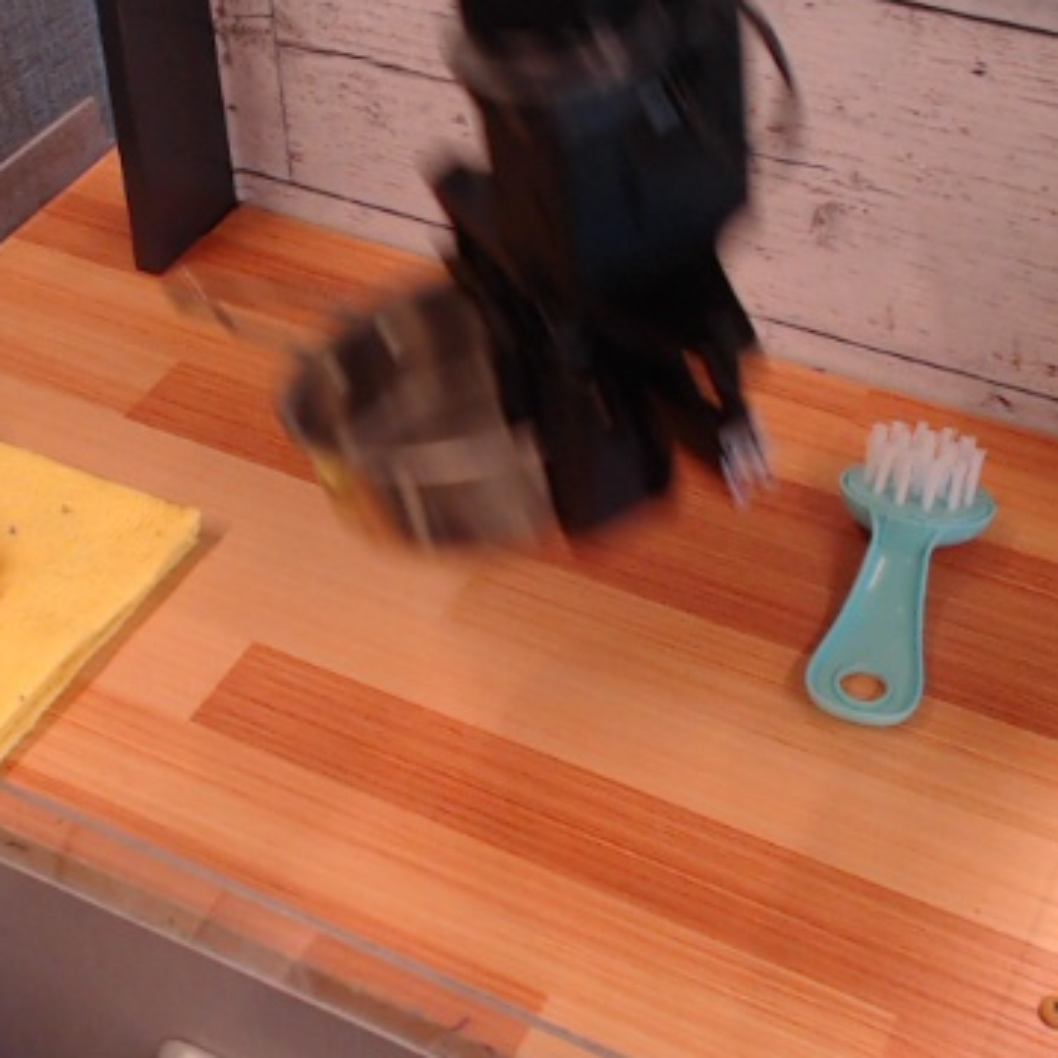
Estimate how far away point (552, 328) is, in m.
0.376
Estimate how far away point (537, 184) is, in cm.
33.7
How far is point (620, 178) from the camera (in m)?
0.337
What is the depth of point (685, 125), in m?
0.339
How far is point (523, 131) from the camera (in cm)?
33.3
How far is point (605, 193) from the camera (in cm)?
33.7
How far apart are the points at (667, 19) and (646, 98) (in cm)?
1.5
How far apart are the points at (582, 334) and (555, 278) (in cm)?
1.9
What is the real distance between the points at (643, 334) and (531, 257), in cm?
3.3
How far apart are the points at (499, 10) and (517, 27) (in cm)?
0.4
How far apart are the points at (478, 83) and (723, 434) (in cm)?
7.8
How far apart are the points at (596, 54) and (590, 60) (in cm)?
0.1
